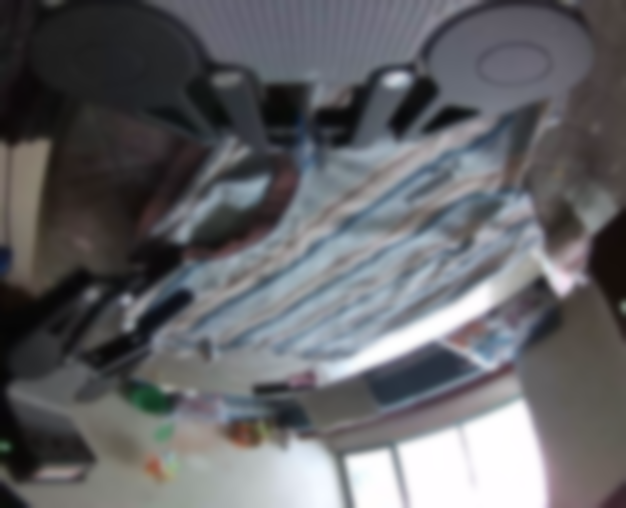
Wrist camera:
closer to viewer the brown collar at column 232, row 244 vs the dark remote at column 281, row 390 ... the brown collar
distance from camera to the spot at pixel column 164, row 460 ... 129.6 cm
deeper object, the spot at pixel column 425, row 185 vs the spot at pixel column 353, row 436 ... the spot at pixel column 353, row 436
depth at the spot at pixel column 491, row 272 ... 35.4 cm
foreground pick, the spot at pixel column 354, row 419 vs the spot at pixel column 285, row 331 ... the spot at pixel column 285, row 331
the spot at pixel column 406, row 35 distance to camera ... 4.4 cm
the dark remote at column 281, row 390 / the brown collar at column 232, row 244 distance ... 58.8 cm
